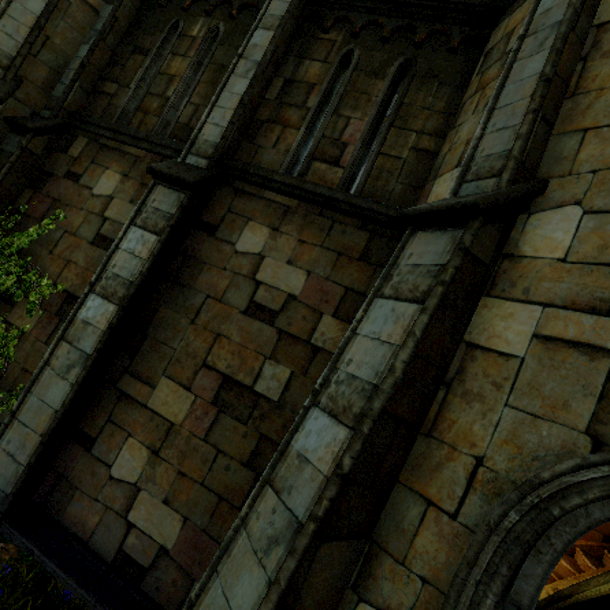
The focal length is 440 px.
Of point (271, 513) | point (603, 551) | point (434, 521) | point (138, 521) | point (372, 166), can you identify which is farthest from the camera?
point (603, 551)

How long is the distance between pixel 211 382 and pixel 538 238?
419 cm

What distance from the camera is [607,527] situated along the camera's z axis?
33.2 ft

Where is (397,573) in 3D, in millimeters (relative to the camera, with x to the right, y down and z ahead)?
(660, 1954, 3408)

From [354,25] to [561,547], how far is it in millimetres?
7370

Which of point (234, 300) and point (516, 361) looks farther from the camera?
point (234, 300)

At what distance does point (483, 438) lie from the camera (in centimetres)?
344

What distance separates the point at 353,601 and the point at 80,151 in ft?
26.5

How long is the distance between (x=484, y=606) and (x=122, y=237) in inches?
229

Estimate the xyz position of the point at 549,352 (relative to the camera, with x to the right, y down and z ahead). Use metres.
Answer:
(1.79, 0.33, 3.40)

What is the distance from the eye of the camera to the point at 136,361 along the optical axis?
6218 mm

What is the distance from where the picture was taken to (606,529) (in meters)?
10.1

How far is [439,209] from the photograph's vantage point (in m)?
4.01

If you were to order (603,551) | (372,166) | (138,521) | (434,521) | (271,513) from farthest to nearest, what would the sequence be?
(603,551)
(372,166)
(138,521)
(271,513)
(434,521)

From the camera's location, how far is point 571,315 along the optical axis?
341 cm

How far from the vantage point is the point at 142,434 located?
5.88 meters

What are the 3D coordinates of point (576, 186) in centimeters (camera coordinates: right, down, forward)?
(233, -104, 387)

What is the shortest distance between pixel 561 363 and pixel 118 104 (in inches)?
327

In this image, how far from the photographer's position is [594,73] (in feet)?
13.7

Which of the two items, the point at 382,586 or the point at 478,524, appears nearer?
the point at 478,524

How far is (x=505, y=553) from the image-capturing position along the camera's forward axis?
298 cm

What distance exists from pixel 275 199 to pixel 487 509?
489 cm

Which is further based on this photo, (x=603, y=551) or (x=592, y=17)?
(x=603, y=551)
